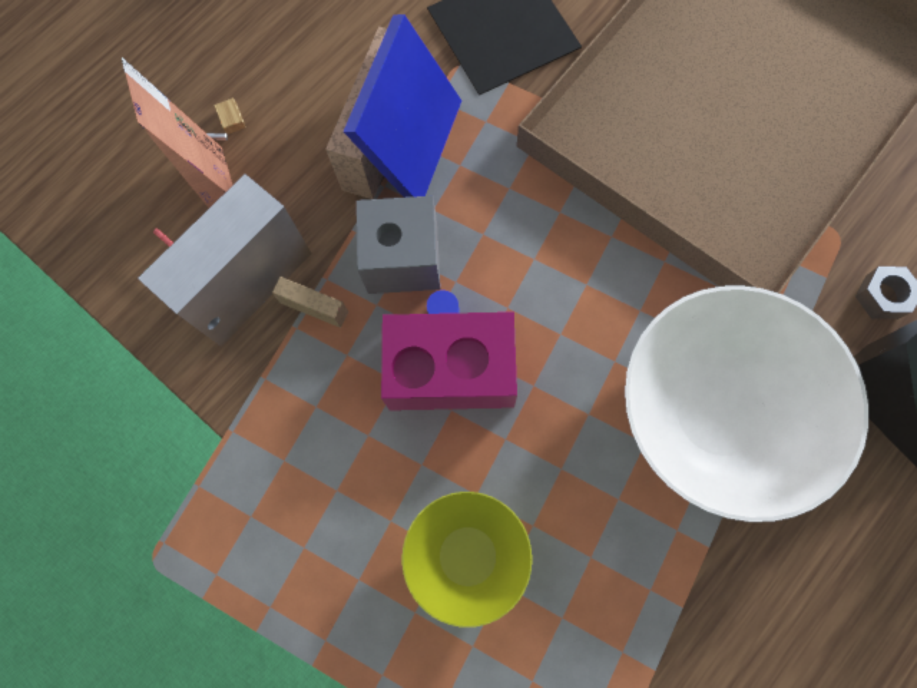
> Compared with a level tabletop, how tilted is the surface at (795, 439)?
about 40 deg
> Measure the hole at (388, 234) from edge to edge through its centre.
about 0.020 m
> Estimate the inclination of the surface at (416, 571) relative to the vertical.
about 30 deg
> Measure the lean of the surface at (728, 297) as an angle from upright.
about 20 deg
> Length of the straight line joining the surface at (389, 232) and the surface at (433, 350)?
about 0.109 m
